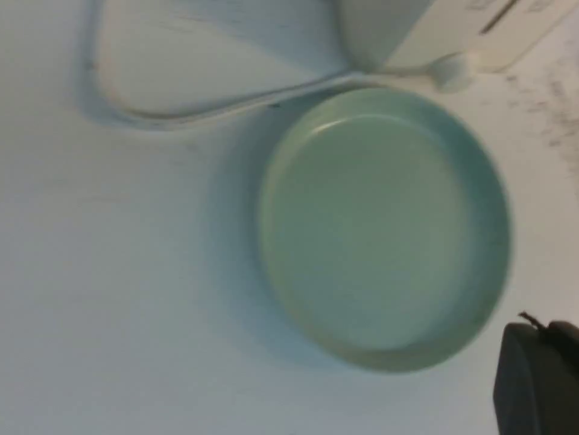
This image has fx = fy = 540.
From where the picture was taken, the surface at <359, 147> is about 35 centimetres away.
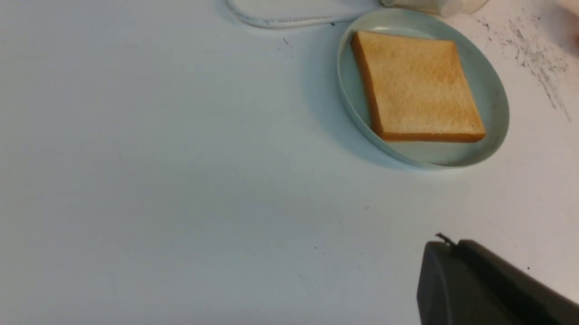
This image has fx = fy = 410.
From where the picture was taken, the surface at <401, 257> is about 33 centimetres away.
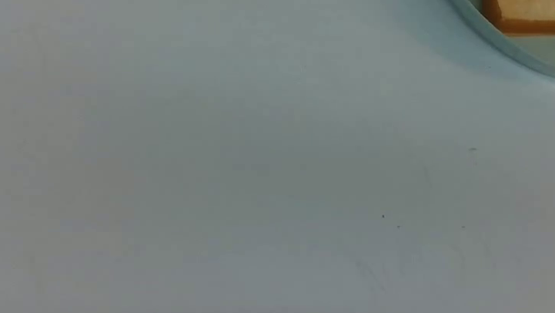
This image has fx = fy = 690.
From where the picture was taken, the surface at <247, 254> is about 28 centimetres away.
